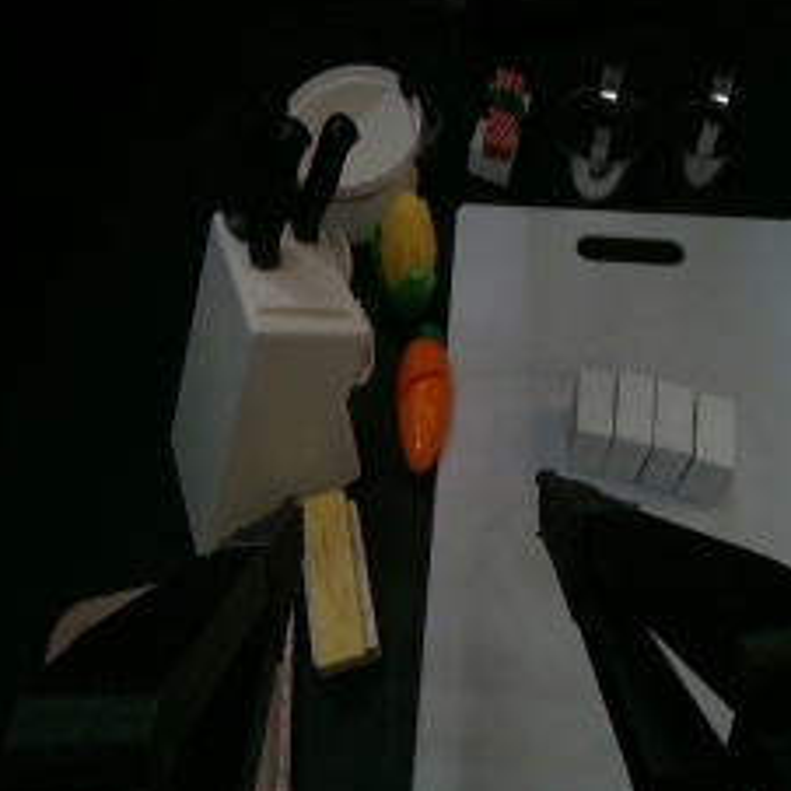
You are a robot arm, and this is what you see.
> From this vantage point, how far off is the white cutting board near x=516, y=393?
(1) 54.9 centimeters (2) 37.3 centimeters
2
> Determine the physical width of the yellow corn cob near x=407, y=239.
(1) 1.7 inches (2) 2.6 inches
1
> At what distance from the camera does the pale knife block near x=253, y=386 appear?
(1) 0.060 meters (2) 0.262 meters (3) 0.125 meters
2
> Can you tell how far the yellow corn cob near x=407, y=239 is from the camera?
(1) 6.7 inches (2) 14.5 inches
2
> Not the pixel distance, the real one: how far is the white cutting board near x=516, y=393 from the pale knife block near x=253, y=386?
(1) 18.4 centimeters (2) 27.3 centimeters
1
